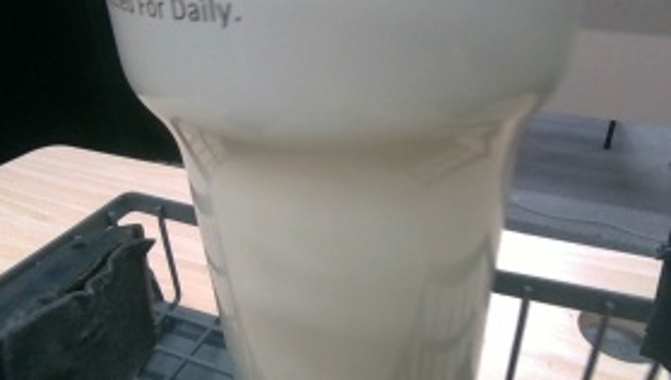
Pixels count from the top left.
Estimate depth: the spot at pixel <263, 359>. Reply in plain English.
It's 5.1 inches away.
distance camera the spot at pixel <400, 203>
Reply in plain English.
3.9 inches from the camera.
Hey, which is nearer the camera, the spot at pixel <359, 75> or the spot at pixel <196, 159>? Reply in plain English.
The spot at pixel <359, 75> sits closer.
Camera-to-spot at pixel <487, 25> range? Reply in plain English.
Roughly 3.2 inches.
